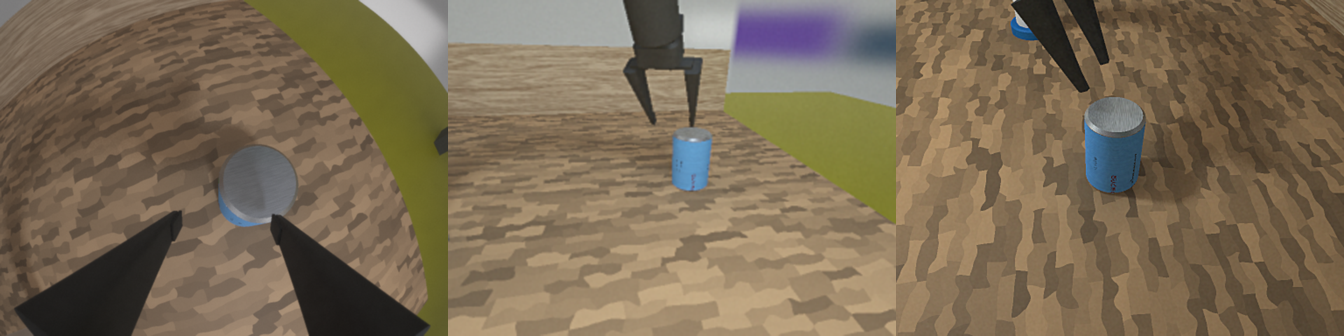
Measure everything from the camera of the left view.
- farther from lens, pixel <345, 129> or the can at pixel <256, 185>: pixel <345, 129>
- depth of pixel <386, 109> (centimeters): 120
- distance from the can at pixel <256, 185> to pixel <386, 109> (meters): 1.81
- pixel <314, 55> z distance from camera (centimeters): 133
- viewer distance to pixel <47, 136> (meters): 0.30
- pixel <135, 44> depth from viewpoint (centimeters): 39
